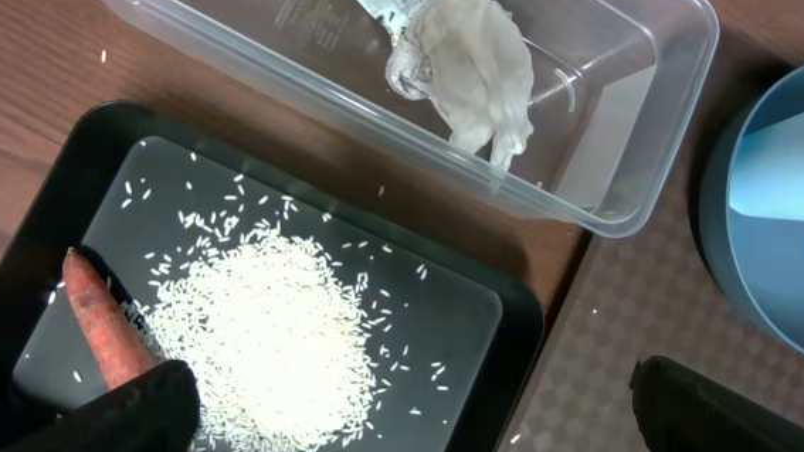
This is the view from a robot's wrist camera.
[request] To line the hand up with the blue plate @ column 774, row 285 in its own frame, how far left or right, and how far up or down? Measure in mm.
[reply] Right by 268 mm and down by 119 mm.
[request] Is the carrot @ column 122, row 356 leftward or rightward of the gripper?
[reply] Left.
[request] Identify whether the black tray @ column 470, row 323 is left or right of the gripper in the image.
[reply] Right.
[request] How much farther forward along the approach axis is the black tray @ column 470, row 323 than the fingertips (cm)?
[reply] 16.7 cm.
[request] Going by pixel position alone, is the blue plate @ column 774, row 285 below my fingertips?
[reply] No.
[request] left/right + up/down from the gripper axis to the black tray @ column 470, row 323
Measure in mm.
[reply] Right by 38 mm and down by 119 mm.
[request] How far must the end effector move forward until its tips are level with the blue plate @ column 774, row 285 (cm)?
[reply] 21.0 cm.
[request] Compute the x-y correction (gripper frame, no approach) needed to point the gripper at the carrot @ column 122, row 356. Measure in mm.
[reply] Left by 153 mm and down by 99 mm.
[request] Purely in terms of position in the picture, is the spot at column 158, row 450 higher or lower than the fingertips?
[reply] Lower.
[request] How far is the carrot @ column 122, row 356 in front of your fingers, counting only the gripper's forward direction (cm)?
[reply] 11.4 cm.
